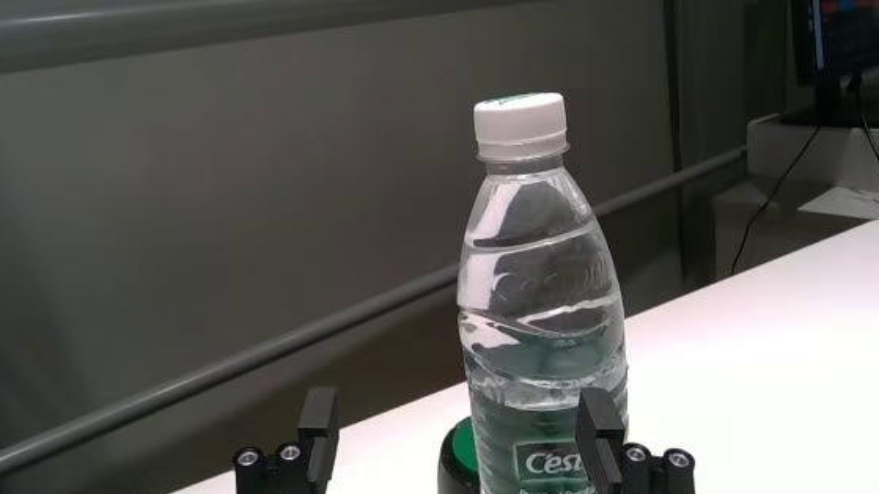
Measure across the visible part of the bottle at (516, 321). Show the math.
Actual size ~ 6.6 cm
Edges: (458, 326), (624, 314)
Size in pixels = sqrt((624 - 458)**2 + (326 - 314)**2) = 166 px
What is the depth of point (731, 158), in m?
1.124
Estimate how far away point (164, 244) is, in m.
0.768
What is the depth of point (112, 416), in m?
0.576
